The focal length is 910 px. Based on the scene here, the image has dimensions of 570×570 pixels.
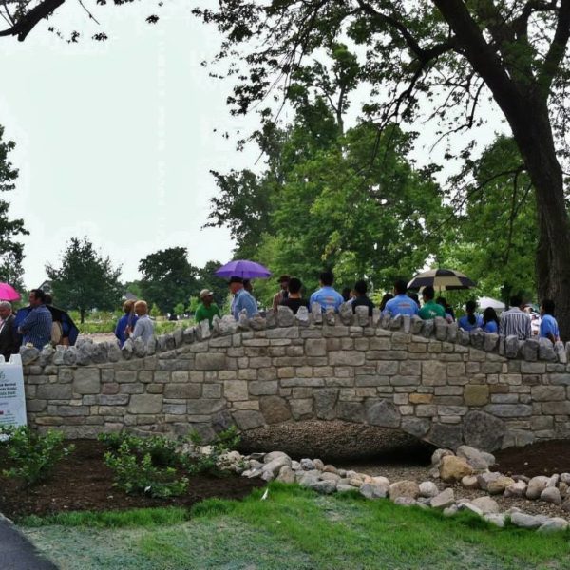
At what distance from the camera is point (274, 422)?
37.4ft

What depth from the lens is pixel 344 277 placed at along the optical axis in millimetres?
34188

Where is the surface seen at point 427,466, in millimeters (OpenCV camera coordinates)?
(1864, 2371, 11820)

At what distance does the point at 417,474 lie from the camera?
11203mm

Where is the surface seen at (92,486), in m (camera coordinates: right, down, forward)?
(-1.73, 1.82, 8.17)

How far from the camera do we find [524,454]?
11109mm

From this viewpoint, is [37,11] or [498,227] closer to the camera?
[37,11]

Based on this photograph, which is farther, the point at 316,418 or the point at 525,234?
the point at 525,234

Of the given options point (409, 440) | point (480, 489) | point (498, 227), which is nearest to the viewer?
point (480, 489)

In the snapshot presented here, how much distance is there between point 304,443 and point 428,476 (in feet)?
9.66

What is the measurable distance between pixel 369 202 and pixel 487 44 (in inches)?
751

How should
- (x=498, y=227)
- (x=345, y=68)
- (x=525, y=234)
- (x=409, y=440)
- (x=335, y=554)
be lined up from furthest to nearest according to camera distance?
1. (x=525, y=234)
2. (x=498, y=227)
3. (x=345, y=68)
4. (x=409, y=440)
5. (x=335, y=554)

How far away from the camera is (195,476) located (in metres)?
8.79

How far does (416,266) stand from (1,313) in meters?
13.0

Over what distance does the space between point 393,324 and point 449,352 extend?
0.81 metres

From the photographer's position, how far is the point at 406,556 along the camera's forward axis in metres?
6.43

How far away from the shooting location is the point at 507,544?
6.84 m

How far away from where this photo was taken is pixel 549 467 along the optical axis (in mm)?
10297

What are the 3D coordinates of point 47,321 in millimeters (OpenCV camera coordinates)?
(-3174, 488, 12094)

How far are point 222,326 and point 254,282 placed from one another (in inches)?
1870

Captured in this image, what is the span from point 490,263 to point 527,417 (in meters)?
9.06

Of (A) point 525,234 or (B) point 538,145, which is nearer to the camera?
(B) point 538,145

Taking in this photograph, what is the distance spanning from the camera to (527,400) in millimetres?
11547
